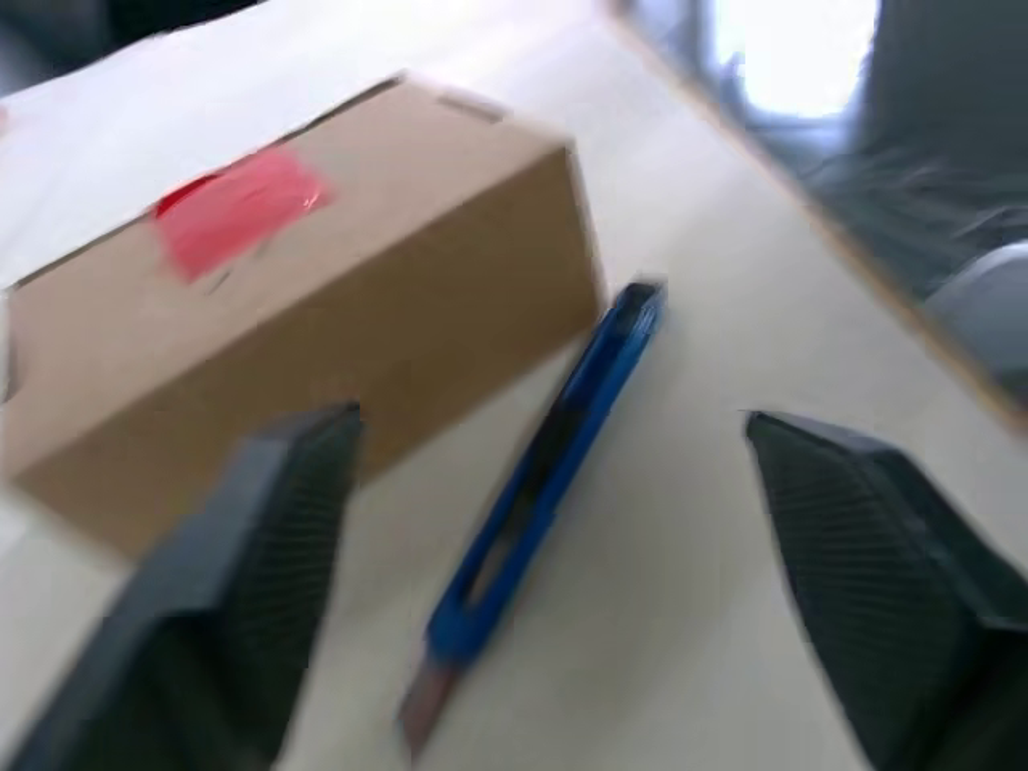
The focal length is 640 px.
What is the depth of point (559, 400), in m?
0.175
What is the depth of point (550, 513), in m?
0.160
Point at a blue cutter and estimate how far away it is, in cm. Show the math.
Location: (572, 410)
Edge pixels: (402, 731), (651, 284)
Apparent size = √((651 - 402)² + (731 - 284)²) = 512 px
Physical size ≈ 14.1 cm
Depth = focal length × physical size / apparent size = 640 × 14.1 / 512 = 17.6 cm
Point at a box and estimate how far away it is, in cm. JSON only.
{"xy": [394, 257], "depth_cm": 14.1}
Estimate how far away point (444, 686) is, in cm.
14.4
